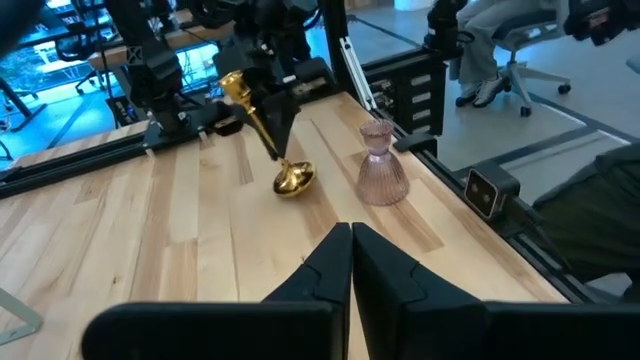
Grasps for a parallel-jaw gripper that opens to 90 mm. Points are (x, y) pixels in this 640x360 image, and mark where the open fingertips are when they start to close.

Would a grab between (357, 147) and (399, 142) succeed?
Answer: Yes

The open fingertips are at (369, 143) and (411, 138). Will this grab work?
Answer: No

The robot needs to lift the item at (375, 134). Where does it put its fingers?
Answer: [[354, 154], [403, 149]]

